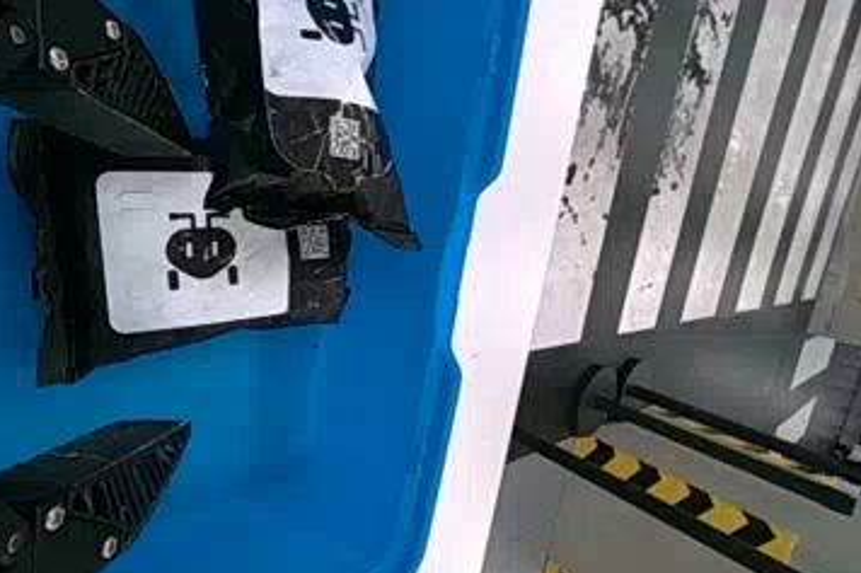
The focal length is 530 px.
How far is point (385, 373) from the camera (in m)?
0.250
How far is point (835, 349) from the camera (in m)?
6.673
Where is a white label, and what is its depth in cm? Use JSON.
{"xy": [209, 291], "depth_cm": 20.1}
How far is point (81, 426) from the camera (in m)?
0.215
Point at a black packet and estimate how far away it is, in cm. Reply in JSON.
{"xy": [59, 165], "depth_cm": 17.2}
